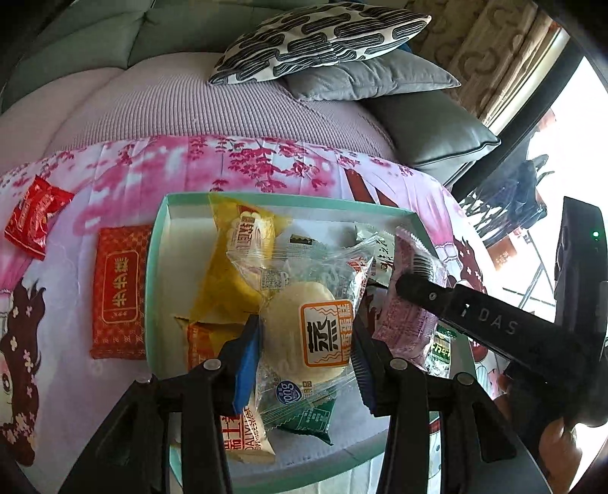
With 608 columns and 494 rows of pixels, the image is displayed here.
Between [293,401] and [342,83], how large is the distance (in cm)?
50.7

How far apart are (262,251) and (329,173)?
0.193 meters

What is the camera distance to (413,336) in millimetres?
146

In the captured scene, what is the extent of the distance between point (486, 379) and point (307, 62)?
59.4 cm

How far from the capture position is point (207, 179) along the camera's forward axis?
0.733 feet

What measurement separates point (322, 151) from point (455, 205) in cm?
31.9

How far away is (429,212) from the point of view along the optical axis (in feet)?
1.139

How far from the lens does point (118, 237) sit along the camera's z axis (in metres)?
0.158

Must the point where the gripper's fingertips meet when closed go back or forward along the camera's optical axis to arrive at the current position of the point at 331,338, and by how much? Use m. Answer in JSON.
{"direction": "back", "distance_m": 0.030}

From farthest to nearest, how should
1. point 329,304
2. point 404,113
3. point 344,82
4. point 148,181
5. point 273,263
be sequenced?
point 404,113
point 344,82
point 148,181
point 273,263
point 329,304

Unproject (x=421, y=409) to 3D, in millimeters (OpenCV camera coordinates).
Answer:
(35, 44, 52)

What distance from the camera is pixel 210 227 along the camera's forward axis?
0.652 feet

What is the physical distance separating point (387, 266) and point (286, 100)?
0.352 meters

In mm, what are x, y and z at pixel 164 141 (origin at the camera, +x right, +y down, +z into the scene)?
(-177, -153, 231)

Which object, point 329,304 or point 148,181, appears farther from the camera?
point 148,181

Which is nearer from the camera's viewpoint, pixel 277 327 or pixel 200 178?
pixel 277 327

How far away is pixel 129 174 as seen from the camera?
0.193 meters

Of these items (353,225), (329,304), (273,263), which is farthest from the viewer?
(353,225)

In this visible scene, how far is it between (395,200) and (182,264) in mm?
297

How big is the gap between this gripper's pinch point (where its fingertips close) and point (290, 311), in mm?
28

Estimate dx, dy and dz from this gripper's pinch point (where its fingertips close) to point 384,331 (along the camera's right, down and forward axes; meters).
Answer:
(0.060, 0.017, 0.027)

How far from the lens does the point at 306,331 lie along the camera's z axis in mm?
102

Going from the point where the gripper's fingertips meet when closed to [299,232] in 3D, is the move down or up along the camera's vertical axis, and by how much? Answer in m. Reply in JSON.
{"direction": "up", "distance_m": 0.063}

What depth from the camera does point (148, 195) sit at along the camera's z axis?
0.191 meters

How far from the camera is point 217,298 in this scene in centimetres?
13.4

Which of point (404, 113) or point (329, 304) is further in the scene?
point (404, 113)

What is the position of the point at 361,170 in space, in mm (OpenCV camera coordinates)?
(88, -138, 326)
